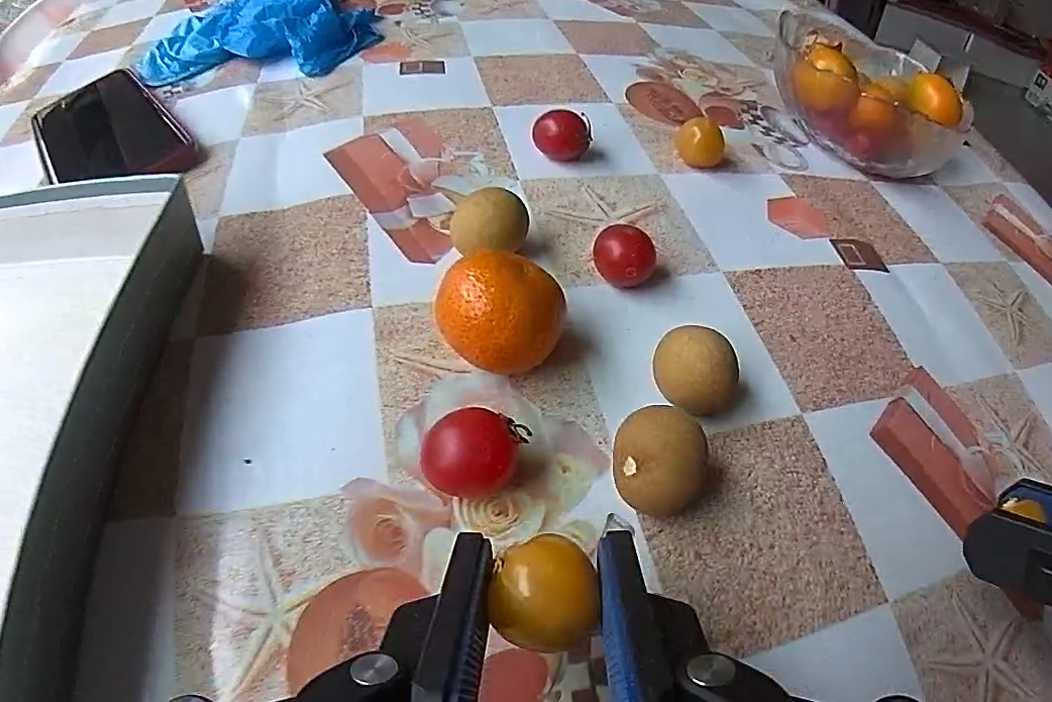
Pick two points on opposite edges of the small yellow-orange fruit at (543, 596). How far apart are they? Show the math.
Actual size ≈ 2.3 cm
Edges: (543, 533), (543, 653)
Apparent size = 653 - 533 = 120 px
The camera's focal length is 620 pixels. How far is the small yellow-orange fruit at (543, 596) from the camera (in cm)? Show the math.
Depth = focal length × actual size / apparent size = 620 × 2.3 / 120 = 11.9 cm
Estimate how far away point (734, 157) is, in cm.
28.2
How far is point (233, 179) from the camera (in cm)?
24.0
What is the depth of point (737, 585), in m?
0.15
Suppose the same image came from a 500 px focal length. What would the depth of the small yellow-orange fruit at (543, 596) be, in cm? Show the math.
Depth = focal length × actual size / apparent size = 500 × 2.3 / 120 = 9.6 cm
